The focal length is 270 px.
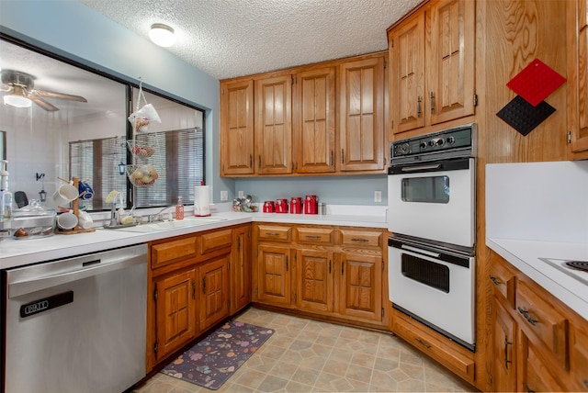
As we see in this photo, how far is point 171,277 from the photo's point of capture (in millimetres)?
1808

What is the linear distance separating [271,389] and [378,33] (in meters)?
2.68

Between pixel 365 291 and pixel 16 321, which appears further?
pixel 365 291

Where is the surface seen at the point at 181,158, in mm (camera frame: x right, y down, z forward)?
(-1188, -402, 2854)

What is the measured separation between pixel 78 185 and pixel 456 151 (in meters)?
2.38

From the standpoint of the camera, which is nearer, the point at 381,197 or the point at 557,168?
the point at 557,168

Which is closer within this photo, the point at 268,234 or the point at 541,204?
the point at 541,204

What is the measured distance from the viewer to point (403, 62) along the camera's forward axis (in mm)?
2016

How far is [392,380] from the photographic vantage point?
165cm

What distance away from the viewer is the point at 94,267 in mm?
1337

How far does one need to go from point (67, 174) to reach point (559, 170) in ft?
9.72

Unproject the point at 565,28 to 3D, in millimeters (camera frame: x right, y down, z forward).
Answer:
(1342, -829, 1337)

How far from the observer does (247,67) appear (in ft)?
9.26

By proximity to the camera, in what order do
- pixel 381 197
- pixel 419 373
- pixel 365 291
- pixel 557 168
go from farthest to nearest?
pixel 381 197 → pixel 365 291 → pixel 419 373 → pixel 557 168

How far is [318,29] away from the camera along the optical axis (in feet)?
7.11

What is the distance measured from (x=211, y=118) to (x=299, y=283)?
203cm

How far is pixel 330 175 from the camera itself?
279 centimetres

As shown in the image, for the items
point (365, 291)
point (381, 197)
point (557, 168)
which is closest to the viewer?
point (557, 168)

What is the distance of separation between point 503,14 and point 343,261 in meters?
1.90

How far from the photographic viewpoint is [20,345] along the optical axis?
3.60 feet

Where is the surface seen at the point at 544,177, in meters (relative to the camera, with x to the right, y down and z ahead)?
(1.30, -0.10, 1.41)

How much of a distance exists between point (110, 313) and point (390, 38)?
265cm

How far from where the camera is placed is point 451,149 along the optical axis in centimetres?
164
